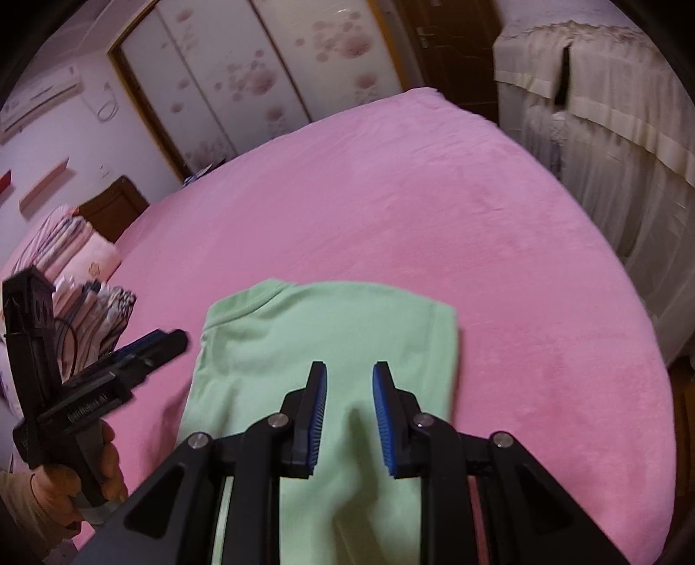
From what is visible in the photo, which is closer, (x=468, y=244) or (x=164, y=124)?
(x=468, y=244)

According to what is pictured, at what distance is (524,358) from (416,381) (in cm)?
7.3

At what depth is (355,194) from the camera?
0.343m

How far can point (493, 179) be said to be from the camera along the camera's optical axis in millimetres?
249

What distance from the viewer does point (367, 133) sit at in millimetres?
552

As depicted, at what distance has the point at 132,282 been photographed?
1.933 ft

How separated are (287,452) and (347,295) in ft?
0.464

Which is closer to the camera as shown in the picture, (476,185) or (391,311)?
(391,311)

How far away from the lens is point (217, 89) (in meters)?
1.322

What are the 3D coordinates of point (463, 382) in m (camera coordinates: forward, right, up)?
(0.146, 0.070, -0.050)

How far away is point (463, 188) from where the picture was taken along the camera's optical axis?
258mm

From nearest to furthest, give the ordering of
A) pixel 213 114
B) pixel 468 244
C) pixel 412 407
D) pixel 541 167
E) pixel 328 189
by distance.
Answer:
pixel 412 407
pixel 468 244
pixel 541 167
pixel 328 189
pixel 213 114

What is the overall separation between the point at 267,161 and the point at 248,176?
3.90 inches

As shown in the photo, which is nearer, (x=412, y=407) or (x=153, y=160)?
(x=412, y=407)

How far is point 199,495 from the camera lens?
0.149ft

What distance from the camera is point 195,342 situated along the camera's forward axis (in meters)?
0.273

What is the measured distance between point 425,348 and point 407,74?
189.2 cm

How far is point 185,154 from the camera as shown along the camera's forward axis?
69.94 inches

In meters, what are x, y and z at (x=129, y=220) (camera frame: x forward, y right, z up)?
(1.337, -1.551, 0.560)

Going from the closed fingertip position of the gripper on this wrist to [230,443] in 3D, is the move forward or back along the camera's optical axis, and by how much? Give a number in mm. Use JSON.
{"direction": "back", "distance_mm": 60}

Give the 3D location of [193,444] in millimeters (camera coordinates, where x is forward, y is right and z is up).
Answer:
(61, -46, -43)

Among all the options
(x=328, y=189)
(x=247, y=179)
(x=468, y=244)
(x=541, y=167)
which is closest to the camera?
(x=468, y=244)

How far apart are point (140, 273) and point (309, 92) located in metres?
1.576

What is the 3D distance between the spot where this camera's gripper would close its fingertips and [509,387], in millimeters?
96

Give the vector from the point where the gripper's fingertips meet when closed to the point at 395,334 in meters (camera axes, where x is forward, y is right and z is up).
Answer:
(0.043, 0.030, 0.014)

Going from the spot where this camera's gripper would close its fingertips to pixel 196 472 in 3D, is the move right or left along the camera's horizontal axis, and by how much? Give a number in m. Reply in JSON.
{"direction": "left", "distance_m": 0.042}

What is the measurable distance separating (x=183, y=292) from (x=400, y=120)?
62.0cm
